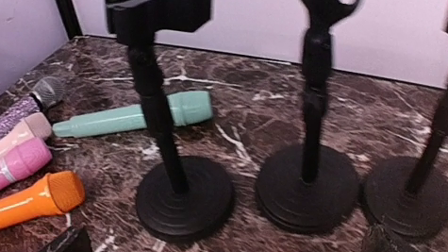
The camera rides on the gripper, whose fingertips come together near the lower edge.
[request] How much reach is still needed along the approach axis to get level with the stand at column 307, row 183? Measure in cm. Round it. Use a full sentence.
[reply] Measured along the approach axis, the fingertips are short of the stand at column 307, row 183 by 18 centimetres.
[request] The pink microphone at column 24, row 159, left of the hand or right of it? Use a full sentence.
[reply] Relative to my fingers, the pink microphone at column 24, row 159 is on my left.
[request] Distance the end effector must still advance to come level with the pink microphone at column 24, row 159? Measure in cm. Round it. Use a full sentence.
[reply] Along where the gripper points, the separation between its tips and the pink microphone at column 24, row 159 is 22 centimetres.
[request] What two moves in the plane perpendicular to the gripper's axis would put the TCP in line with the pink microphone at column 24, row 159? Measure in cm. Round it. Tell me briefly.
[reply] It's 26 centimetres left and 15 centimetres down.
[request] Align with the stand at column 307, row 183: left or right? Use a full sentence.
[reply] The lateral correction needed for the stand at column 307, row 183 is to the right.
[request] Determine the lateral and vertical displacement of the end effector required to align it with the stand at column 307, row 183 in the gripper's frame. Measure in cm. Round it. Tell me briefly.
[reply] Shift 8 centimetres right and 14 centimetres down.
